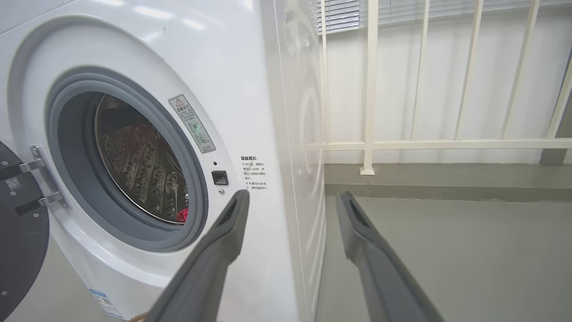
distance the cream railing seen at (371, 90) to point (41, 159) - 1158 mm
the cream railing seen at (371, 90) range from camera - 1043 mm
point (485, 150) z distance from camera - 1150 mm
